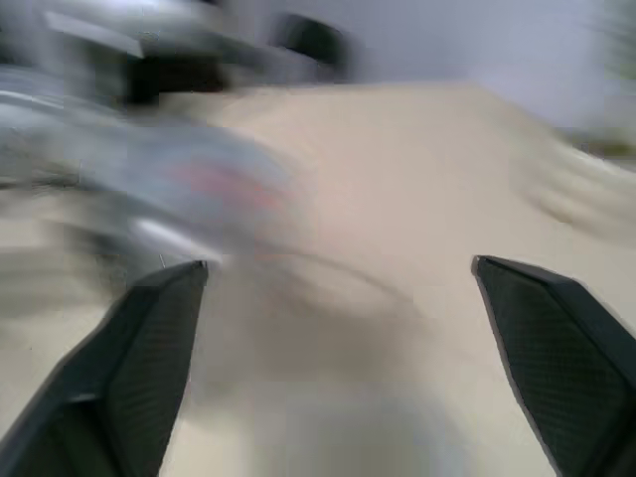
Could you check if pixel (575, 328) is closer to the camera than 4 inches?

Yep

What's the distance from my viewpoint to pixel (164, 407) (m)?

The camera is 0.073 metres from pixel (164, 407).

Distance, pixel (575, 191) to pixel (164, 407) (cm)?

My estimate is 46.2 centimetres.

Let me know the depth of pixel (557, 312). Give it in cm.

Around 6.9 centimetres.

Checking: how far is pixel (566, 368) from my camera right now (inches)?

Maybe 2.6 inches.

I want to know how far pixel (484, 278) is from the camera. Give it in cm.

Close to 9.8 centimetres.

